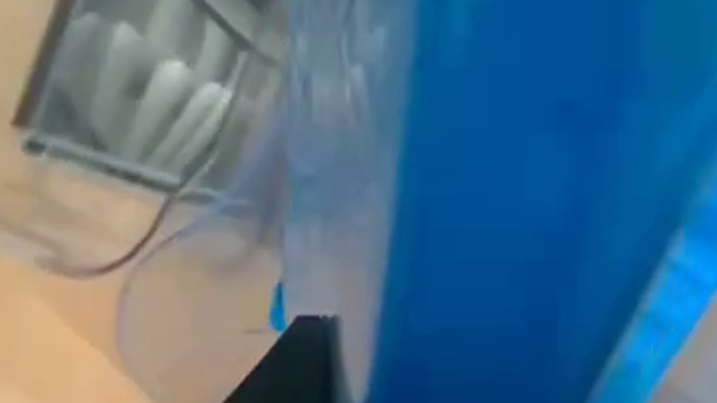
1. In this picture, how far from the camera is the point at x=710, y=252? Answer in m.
About 0.266 meters.
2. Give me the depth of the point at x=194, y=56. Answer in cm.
Estimated at 33.6 centimeters.
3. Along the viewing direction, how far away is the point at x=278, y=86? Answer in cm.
That's 32.1 centimeters.
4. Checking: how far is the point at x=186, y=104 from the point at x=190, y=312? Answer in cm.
Roughly 10.8 centimeters in a straight line.
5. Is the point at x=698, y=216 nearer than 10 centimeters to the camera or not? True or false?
false
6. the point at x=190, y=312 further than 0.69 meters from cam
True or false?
false
